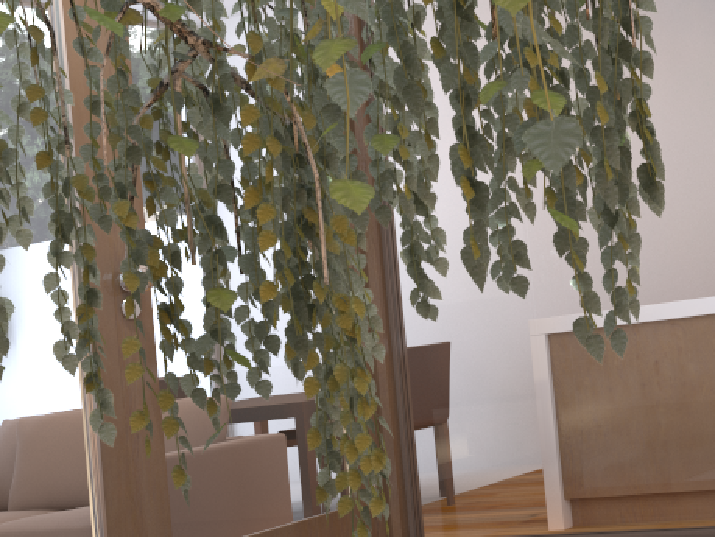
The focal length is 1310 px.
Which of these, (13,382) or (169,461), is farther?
(169,461)

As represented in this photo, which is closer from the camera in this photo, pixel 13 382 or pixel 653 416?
pixel 13 382

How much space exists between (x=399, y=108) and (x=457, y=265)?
299cm

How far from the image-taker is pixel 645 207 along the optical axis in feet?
13.2

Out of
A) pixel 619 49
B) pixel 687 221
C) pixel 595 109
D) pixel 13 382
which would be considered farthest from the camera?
pixel 687 221

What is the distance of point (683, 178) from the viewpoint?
3.93 meters

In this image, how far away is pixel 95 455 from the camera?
3.83m

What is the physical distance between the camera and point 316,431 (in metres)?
1.42

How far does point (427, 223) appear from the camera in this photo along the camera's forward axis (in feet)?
5.39

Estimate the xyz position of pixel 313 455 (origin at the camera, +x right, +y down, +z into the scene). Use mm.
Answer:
(-109, 592, 4416)

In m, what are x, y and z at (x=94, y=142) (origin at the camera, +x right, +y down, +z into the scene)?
(-0.27, -0.14, 1.57)

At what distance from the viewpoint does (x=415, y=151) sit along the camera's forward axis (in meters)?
1.64

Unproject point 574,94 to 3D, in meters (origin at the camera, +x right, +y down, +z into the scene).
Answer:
(0.66, -0.56, 4.19)

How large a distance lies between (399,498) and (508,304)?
77cm

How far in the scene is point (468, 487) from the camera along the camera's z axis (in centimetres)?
448

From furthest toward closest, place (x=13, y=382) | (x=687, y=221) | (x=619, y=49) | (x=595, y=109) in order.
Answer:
1. (x=687, y=221)
2. (x=13, y=382)
3. (x=619, y=49)
4. (x=595, y=109)

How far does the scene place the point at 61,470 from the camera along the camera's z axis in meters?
3.76

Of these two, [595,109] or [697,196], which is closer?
[595,109]

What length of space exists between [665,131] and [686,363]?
72cm

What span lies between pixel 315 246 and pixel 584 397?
9.40 ft

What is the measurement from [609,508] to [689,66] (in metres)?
1.41

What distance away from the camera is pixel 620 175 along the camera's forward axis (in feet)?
3.94

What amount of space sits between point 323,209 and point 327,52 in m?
0.84
